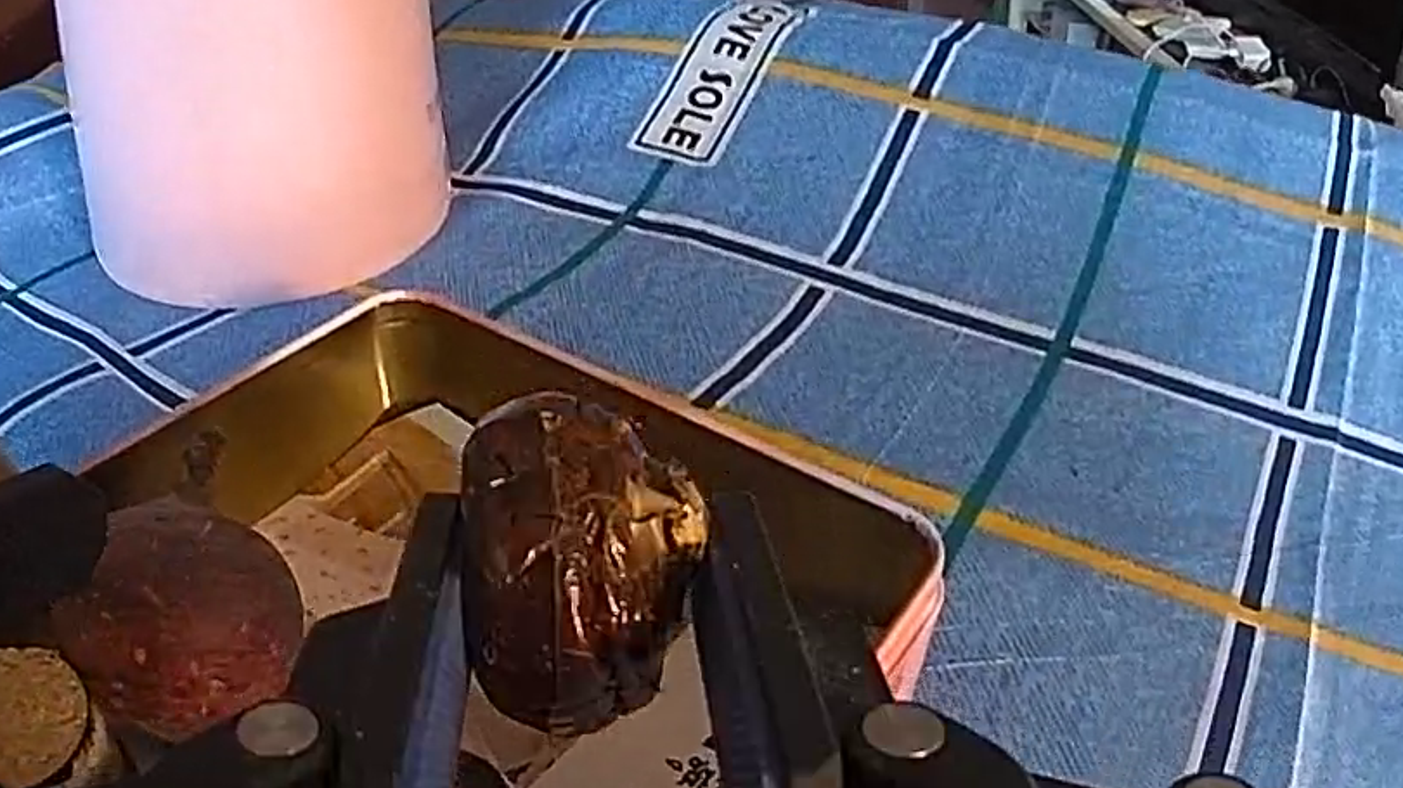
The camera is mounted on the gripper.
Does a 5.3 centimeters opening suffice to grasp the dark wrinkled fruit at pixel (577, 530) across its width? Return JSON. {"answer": true}
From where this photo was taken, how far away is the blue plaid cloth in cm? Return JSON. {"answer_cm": 24}
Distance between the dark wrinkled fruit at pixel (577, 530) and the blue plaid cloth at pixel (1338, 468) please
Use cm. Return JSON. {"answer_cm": 26}
